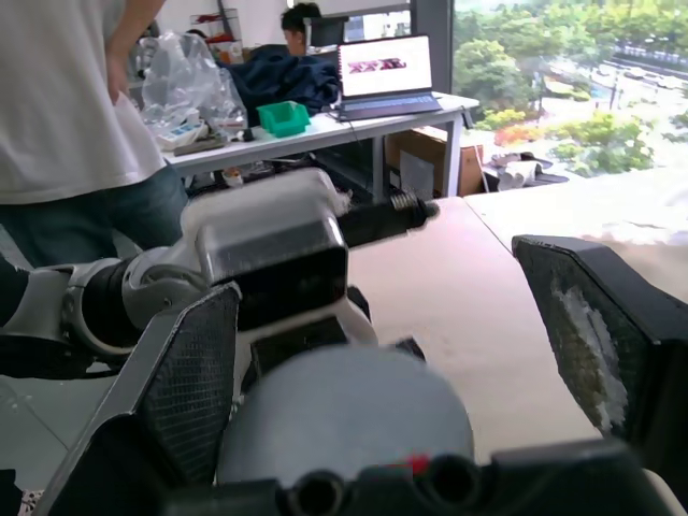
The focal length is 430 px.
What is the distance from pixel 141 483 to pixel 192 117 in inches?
63.68

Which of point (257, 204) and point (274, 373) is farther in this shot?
point (257, 204)

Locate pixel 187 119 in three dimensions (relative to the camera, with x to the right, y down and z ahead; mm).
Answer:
(-545, -490, 1508)

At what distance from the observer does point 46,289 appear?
264 mm

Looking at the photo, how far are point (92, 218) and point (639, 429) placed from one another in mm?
1158

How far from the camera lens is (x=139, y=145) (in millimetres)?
1011

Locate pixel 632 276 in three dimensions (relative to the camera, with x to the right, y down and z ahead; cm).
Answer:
(4.8, 0.3, 6.9)

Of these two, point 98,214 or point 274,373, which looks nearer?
point 274,373

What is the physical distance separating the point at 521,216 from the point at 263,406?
57.2 cm

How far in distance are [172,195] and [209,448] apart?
3.616ft

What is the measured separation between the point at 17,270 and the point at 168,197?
859mm

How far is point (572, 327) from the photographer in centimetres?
7.8

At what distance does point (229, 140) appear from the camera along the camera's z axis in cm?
144.2

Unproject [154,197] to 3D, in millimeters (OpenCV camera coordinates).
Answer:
(-457, -147, 1039)

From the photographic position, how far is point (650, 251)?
17.41 inches

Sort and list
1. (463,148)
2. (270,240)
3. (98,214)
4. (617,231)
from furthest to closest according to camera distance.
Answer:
1. (463,148)
2. (98,214)
3. (617,231)
4. (270,240)

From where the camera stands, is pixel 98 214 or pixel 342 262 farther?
pixel 98 214

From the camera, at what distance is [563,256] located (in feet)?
0.258

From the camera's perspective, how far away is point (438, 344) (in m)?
0.378

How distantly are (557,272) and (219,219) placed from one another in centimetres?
9.3

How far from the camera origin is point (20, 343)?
9.78 inches

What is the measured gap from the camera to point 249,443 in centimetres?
7.8

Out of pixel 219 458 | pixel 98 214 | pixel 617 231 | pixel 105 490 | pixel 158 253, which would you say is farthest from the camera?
pixel 98 214
